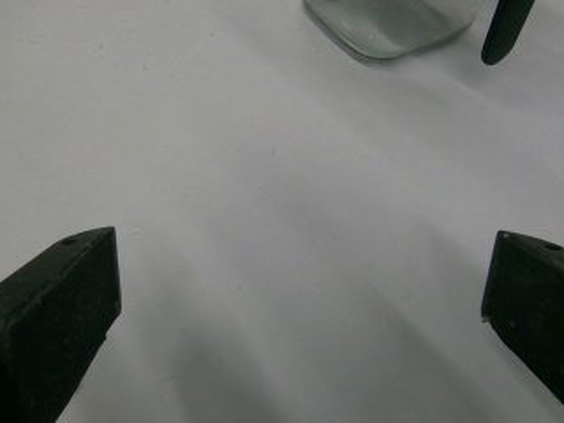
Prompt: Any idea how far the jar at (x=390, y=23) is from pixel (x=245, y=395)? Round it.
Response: approx. 18 cm

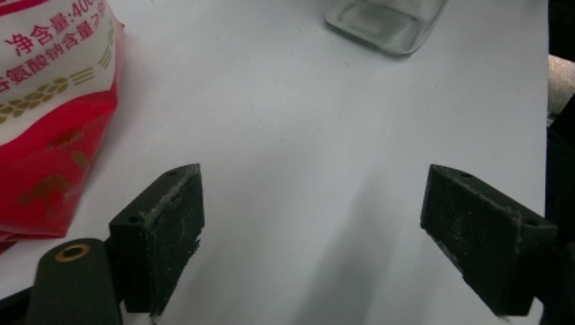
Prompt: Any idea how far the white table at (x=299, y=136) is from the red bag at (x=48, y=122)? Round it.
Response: approx. 10 cm

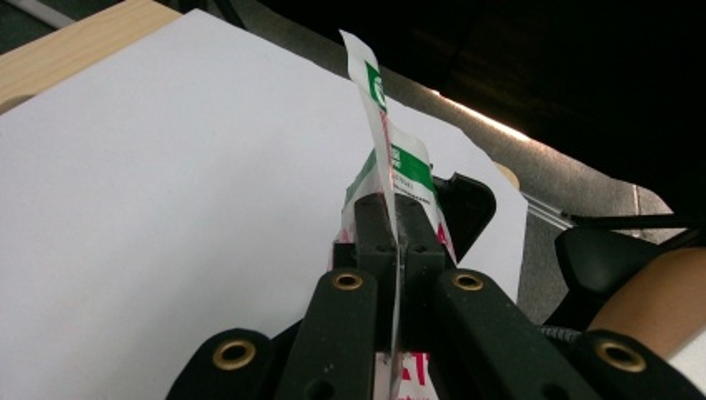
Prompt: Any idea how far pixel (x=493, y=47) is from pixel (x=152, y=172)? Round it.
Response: approx. 120 cm

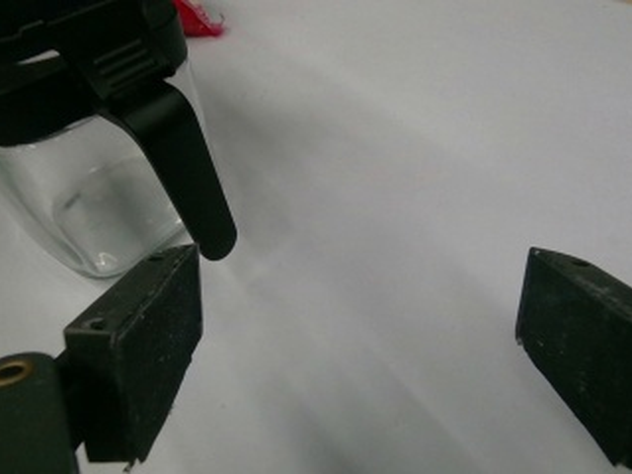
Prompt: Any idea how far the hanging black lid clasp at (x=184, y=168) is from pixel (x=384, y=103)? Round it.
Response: approx. 15 cm

